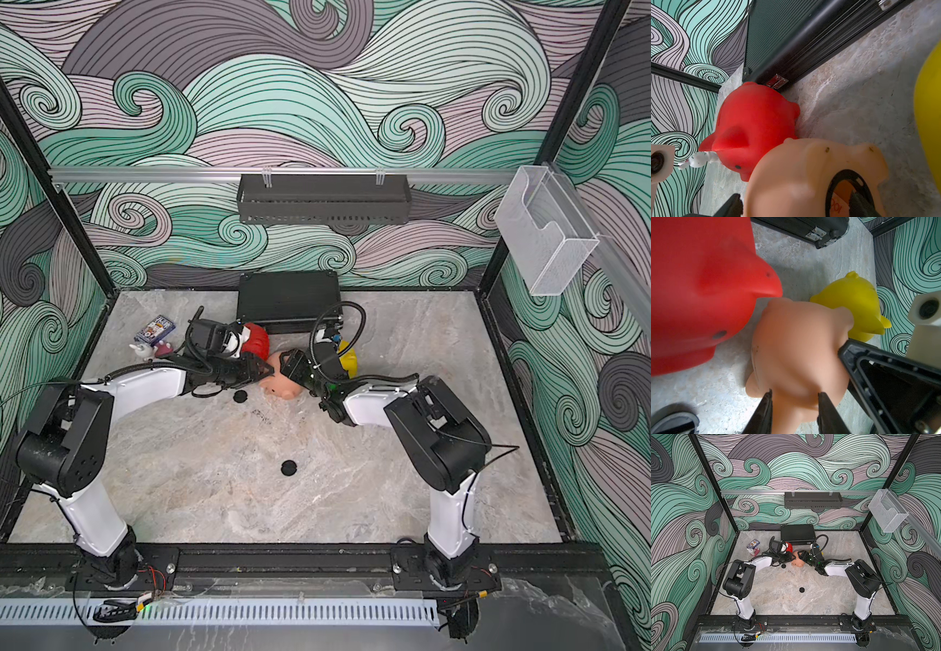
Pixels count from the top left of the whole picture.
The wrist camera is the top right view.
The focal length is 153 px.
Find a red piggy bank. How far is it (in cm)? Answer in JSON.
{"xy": [753, 121], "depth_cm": 17.0}
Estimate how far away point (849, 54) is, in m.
0.186
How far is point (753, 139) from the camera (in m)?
0.167
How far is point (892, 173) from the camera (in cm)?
12.9
